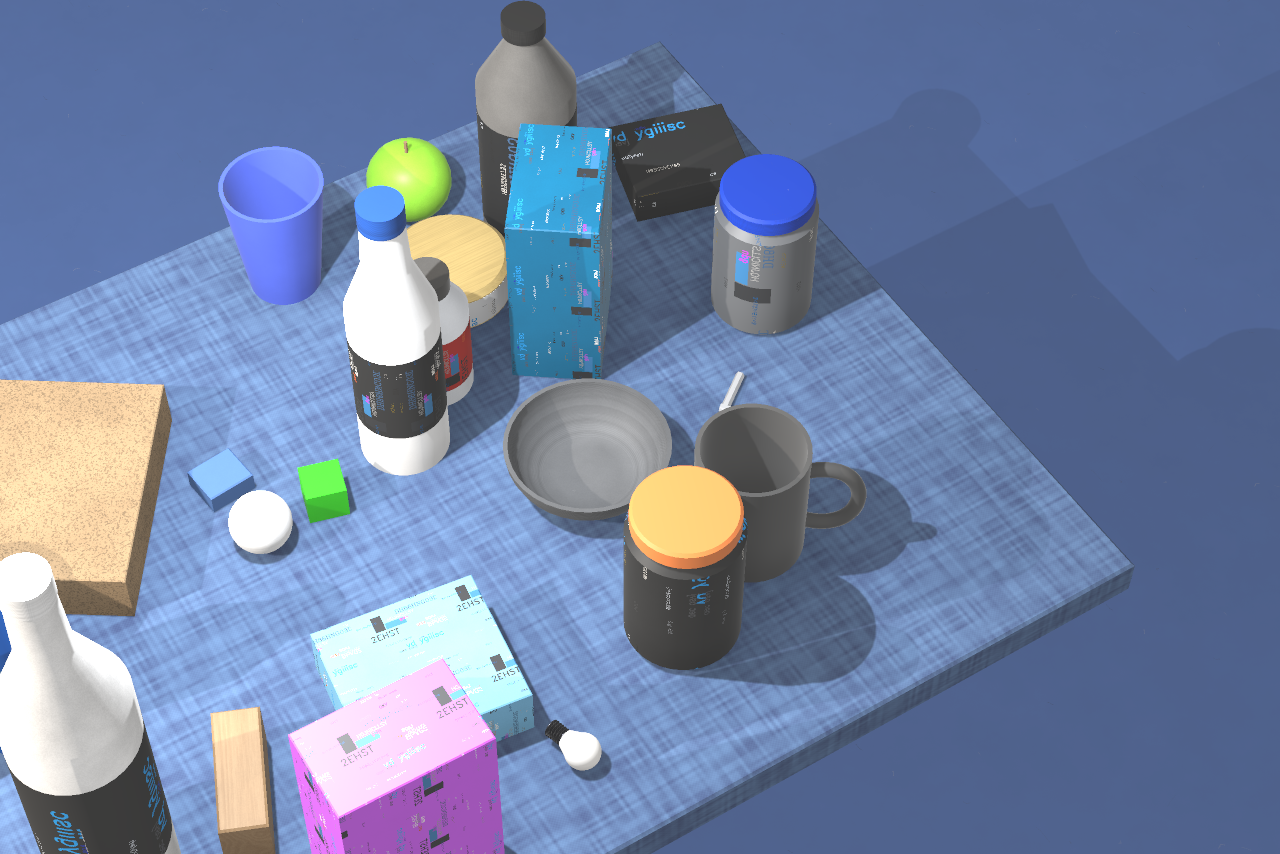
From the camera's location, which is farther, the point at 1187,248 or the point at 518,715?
the point at 1187,248

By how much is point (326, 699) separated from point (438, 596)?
0.094 meters

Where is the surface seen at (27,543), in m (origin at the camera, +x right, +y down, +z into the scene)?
(-0.386, 0.073, 1.579)

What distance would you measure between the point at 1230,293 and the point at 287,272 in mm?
1213

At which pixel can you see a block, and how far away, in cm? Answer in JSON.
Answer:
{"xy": [221, 479], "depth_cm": 164.2}

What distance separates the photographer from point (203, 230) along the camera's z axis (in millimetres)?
2630

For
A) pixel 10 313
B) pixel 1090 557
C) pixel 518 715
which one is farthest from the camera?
pixel 10 313

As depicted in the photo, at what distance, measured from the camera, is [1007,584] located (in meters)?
1.613

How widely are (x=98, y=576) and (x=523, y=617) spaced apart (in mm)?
267

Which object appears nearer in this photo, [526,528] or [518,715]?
[518,715]

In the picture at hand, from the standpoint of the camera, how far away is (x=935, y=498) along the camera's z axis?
1655 millimetres

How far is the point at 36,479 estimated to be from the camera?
161.1cm

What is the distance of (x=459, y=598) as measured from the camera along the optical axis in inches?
61.29

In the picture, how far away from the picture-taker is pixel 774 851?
7.165 feet

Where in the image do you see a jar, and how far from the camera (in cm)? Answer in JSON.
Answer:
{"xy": [684, 567], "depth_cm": 148.1}

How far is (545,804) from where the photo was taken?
1512 mm

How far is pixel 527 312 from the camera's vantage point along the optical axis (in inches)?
65.49

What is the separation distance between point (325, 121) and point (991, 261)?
73.7cm

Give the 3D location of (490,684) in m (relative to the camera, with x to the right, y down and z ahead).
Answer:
(-0.091, 0.156, 1.518)
